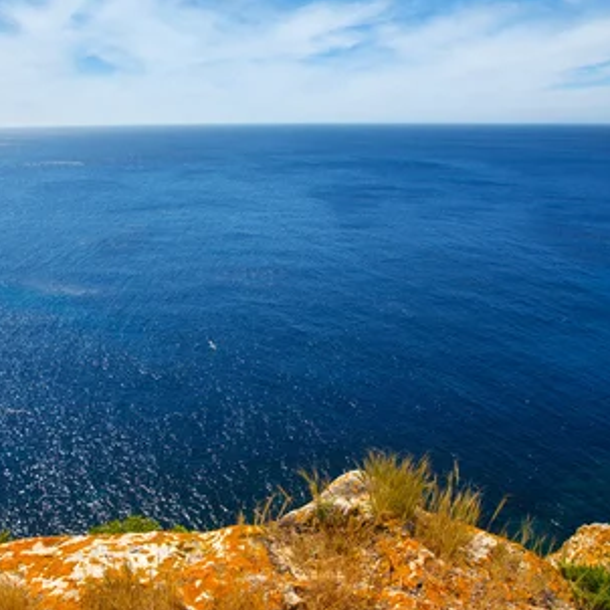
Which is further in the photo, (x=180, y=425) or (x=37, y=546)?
(x=180, y=425)

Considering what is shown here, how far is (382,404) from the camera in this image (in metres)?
36.5

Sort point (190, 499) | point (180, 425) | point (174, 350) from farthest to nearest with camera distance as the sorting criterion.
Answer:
point (174, 350)
point (180, 425)
point (190, 499)

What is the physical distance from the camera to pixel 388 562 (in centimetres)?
805

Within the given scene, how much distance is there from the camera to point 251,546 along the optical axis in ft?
26.8

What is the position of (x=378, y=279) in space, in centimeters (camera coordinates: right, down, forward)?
(716, -297, 5698)

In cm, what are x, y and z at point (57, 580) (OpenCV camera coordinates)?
(-332, 356, 740)

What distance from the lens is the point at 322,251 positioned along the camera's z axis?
65805 mm

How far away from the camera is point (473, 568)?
824 cm

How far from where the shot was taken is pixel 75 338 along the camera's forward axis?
42.7 metres

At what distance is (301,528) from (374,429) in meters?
26.0

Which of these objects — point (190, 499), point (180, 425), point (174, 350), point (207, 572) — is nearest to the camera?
point (207, 572)

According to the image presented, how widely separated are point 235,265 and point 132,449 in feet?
101

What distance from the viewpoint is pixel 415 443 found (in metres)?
33.5

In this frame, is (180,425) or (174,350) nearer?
(180,425)

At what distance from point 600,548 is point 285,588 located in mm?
12219

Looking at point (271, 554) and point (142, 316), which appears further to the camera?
point (142, 316)

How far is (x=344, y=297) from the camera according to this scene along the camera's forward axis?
5225 cm

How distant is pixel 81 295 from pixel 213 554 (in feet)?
155

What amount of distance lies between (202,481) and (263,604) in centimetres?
2419

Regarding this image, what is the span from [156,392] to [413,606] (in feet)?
104

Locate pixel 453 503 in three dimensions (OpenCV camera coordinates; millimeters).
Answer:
(2197, 2982, 9250)

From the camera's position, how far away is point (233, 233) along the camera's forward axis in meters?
72.8
